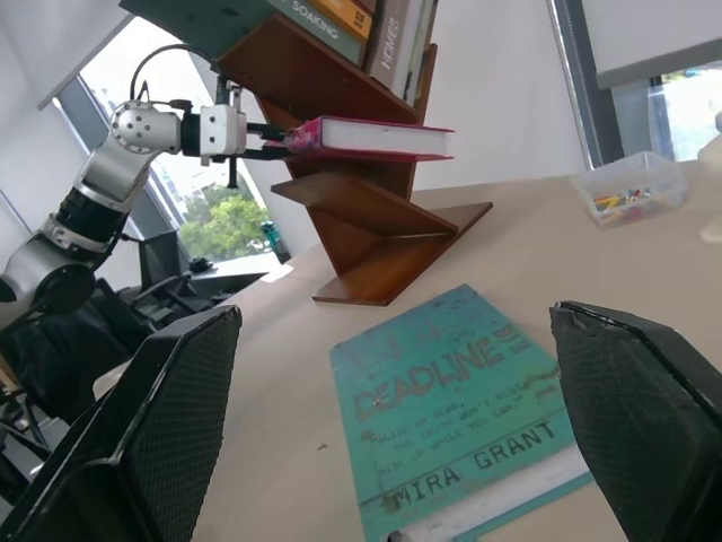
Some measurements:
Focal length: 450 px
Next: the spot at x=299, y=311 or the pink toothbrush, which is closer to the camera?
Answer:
No pink toothbrush in view, so I can't say.
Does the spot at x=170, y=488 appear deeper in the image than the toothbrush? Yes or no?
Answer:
I'd need a view that shows the toothbrush, and this one doesn't.
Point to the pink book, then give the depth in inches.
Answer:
x=378, y=136, 19.1 in
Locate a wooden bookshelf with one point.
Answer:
x=372, y=232
